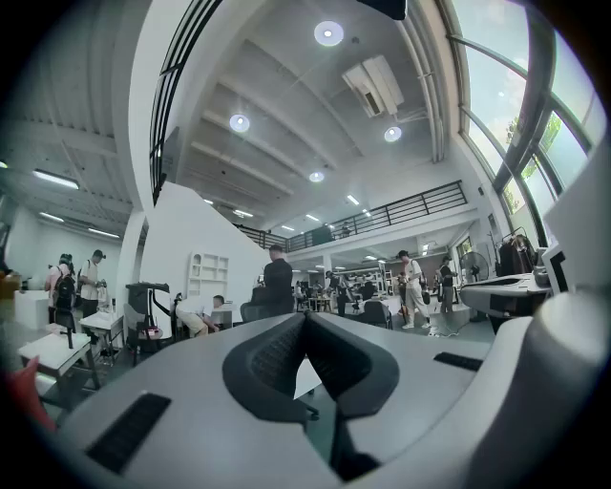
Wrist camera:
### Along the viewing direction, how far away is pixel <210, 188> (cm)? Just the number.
726.2

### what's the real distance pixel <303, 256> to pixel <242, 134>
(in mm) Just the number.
6371

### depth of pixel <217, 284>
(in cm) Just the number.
365.6

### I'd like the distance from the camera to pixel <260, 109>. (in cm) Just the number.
404.6

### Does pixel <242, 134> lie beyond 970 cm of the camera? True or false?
false

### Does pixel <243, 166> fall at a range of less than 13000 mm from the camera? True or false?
true

